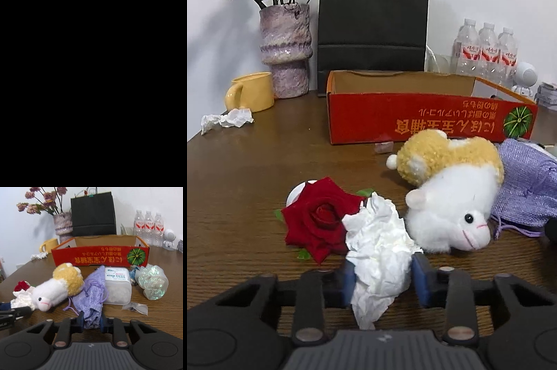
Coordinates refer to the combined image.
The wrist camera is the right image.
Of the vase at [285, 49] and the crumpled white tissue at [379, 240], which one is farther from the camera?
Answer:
vase
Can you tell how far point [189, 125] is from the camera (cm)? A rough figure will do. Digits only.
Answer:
71
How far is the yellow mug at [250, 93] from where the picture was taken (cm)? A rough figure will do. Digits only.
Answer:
48
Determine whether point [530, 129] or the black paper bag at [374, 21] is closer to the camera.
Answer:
point [530, 129]
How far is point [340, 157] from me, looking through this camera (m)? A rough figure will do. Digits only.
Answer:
0.32
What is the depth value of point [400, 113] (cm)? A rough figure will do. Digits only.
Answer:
33
